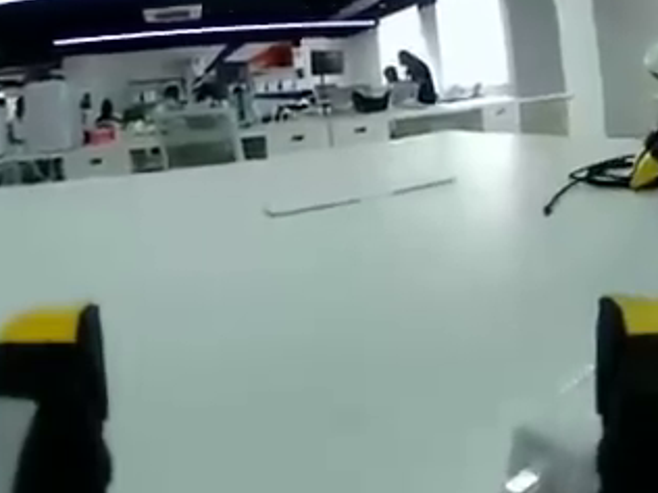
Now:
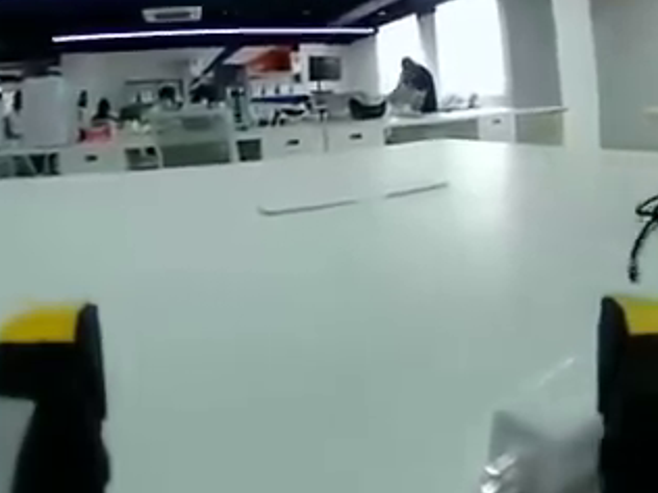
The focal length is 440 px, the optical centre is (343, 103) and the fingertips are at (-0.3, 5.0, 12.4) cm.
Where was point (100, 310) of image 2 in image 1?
[102, 311]
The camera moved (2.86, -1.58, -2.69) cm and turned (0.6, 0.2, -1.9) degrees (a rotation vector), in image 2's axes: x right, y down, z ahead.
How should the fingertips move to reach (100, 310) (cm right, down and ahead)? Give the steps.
In image 1: (102, 311)
Lens distortion: too large to triangulate
Depth by eye ≈ 26.3 cm
Right of the camera ≈ -18.0 cm
Down from the camera ≈ 15.4 cm
Offset = (right, down, depth) - fingertips = (-18.0, 15.4, 26.3) - (-0.3, 5.0, 12.4) = (-17.7, 10.4, 13.9) cm
Between the fingers? no
